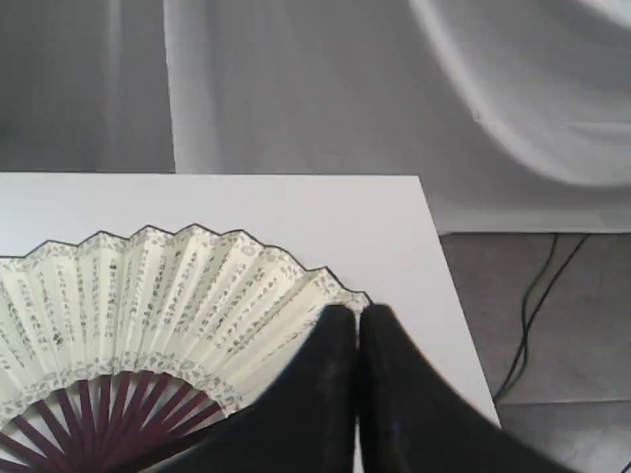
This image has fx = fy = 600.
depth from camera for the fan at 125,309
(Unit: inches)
25
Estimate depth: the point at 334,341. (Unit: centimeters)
10
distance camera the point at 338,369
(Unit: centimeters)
9
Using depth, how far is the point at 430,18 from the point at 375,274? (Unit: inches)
37
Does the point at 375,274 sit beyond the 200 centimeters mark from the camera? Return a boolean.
False
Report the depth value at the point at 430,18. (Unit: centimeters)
142
